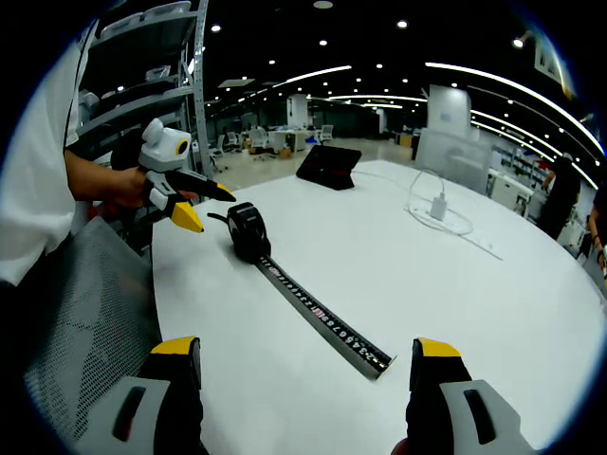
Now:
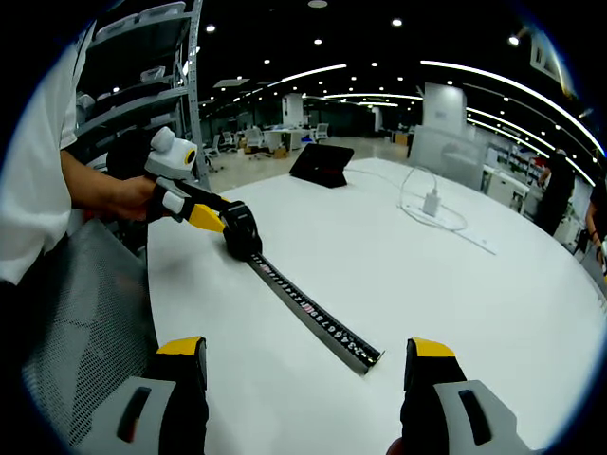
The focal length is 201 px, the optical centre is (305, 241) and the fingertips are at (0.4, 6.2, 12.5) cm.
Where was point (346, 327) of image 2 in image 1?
[357, 332]
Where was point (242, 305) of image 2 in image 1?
[250, 309]
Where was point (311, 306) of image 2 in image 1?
[322, 311]
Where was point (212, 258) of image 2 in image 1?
[219, 259]
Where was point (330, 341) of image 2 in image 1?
[341, 346]
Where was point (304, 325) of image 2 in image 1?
[315, 330]
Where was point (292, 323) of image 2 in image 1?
[302, 327]
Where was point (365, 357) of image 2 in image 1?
[376, 362]
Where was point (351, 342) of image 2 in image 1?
[362, 347]
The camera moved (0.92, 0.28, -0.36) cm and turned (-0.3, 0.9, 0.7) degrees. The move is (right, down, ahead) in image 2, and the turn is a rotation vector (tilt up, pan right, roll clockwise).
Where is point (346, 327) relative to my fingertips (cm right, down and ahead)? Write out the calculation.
In image 1: (357, 332)
Lens distortion: small
Without the rotation = (357, 332) rotated by (0.3, -0.9, -0.7) degrees = (355, 330)
Parallax in x = 355 - 346 = 9 px, too small to triangulate
Depth ≈ 20.1 cm
Right of the camera ≈ 4.4 cm
Down from the camera ≈ 9.3 cm
From the fingertips = (right, down, depth) - fingertips = (4.4, 9.3, 20.1) - (0.4, 6.2, 12.5) = (4.0, 3.1, 7.6) cm
If I closed now, would that point be between the fingertips? no
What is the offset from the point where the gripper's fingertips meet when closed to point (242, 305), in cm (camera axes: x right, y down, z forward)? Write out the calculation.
In image 1: (250, 309)
Lens distortion: small
Without the rotation = (250, 309) rotated by (0.3, -0.9, -0.7) degrees = (248, 309)
Parallax in x = 248 - 242 = 6 px, too small to triangulate
Depth ≈ 24.3 cm
Right of the camera ≈ -8.3 cm
Down from the camera ≈ 8.4 cm
From the fingertips = (right, down, depth) - fingertips = (-8.3, 8.4, 24.3) - (0.4, 6.2, 12.5) = (-8.7, 2.2, 11.8) cm
If I closed now, would that point be between the fingertips? no
